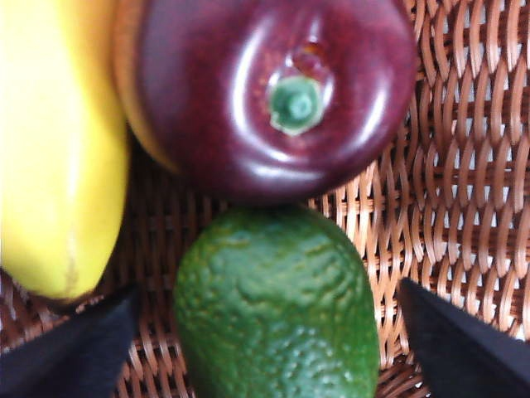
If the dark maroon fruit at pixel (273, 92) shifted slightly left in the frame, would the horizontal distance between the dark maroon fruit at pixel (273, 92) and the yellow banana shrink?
Yes.
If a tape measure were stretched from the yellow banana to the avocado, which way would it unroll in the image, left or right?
Right.
